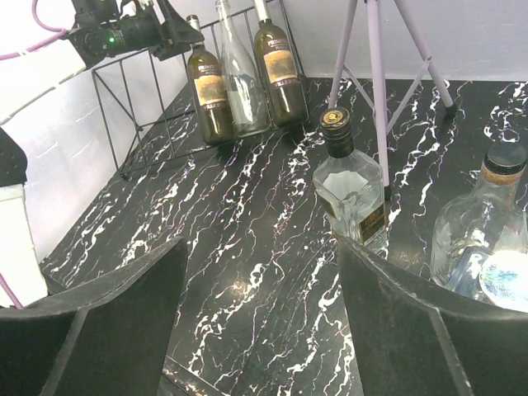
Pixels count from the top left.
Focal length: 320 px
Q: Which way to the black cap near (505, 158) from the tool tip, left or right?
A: right
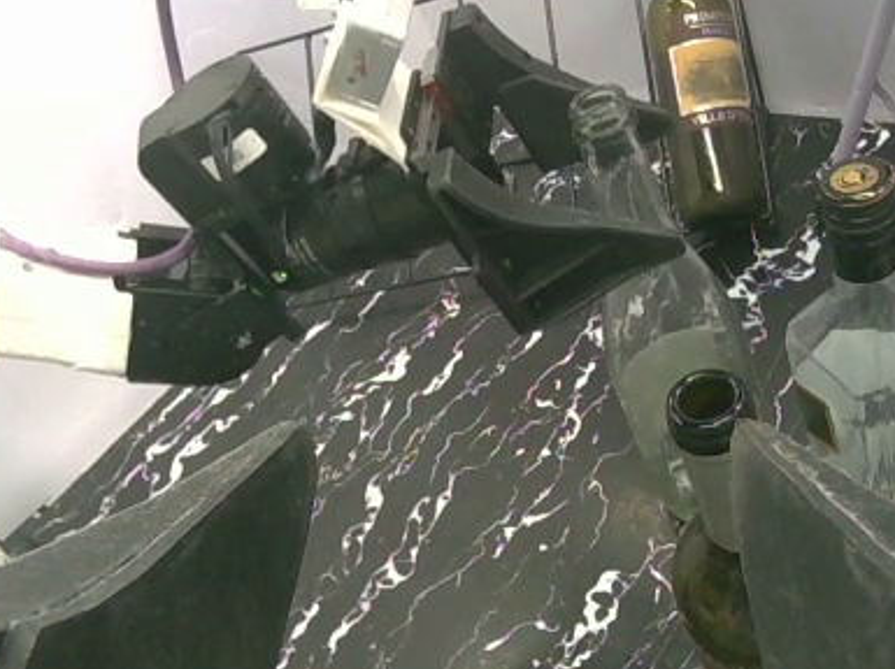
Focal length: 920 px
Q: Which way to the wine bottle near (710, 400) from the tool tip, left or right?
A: right
